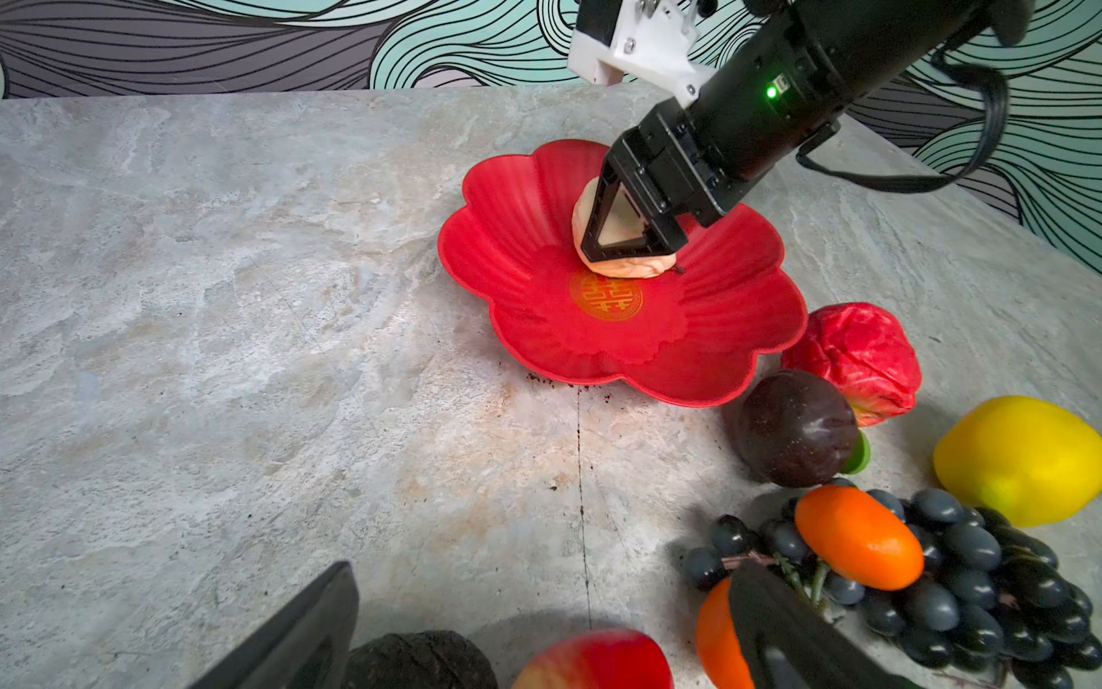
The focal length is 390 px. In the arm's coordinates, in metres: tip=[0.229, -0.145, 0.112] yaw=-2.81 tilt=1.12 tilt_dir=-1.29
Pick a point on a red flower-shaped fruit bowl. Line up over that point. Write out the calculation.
Red flower-shaped fruit bowl: at (675, 333)
Where the gripper would land: (511, 624)
Error right in the picture ≈ 0.116 m
Error up in the picture ≈ 0.174 m
Picture right, in the arm's axes = (cos(yaw), sin(yaw)) = (cos(-2.81), sin(-2.81)) = (-0.946, -0.326)
Picture up, in the arm's axes = (-sin(yaw), cos(yaw)) = (0.326, -0.946)
Move = error right × picture right + error up × picture up = 0.116 × (-0.946, -0.326) + 0.174 × (0.326, -0.946) = (-0.053, -0.202) m
Target = tip + move = (0.229, -0.145) + (-0.053, -0.202) = (0.176, -0.347) m
Distance to move = √((-0.053)² + (-0.202)²) = 0.209 m
Lined up before moving (within 0.02 m)? 0.209 ≥ 0.02, so no
